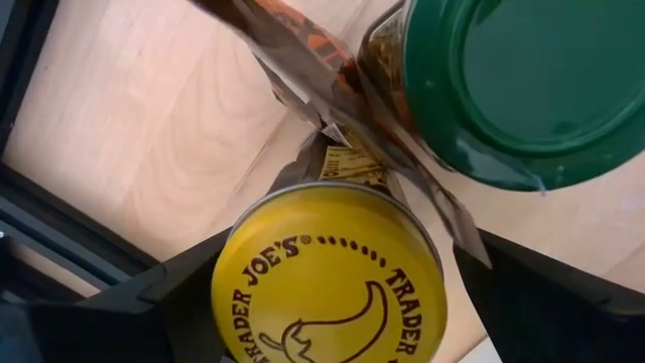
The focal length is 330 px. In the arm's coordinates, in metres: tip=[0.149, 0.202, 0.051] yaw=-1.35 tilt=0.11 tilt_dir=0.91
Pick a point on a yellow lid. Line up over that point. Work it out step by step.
Yellow lid: at (328, 292)
Going straight down, the gripper lands at: (355, 242)
Gap right in the image ≈ -0.007 m
Gap up in the image ≈ 0.012 m, after correcting for the viewing angle (in raw pixels, the point is below the landing spot)
Image right, in the arm's axes = (cos(yaw), sin(yaw)) = (cos(-1.35), sin(-1.35)) = (0.219, -0.976)
Image up, in the arm's axes = (-sin(yaw), cos(yaw)) = (0.976, 0.219)
Move = gap right × image right + gap up × image up = -0.007 × (0.219, -0.976) + 0.012 × (0.976, 0.219) = (0.010, 0.009) m
Target = tip + move = (0.149, 0.202) + (0.010, 0.009) = (0.159, 0.211) m
Distance to move = √(0.010² + 0.009²) = 0.013 m
Already lined up (within 0.02 m)? 0.013 < 0.02, so yes
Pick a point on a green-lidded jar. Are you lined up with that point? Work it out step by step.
Green-lidded jar: at (514, 74)
Going straight down, the gripper lands at: (355, 242)
Gap right in the image ≈ 0.022 m
Gap up in the image ≈ 0.050 m
Image right, in the arm's axes = (cos(yaw), sin(yaw)) = (cos(-1.35), sin(-1.35)) = (0.219, -0.976)
Image up, in the arm's axes = (-sin(yaw), cos(yaw)) = (0.976, 0.219)
Move = gap right × image right + gap up × image up = 0.022 × (0.219, -0.976) + 0.050 × (0.976, 0.219) = (0.054, -0.011) m
Target = tip + move = (0.149, 0.202) + (0.054, -0.011) = (0.203, 0.191) m
Distance to move = √(0.054² + (-0.011)²) = 0.055 m
Lined up (within 0.02 m)? 0.055 ≥ 0.02, so no
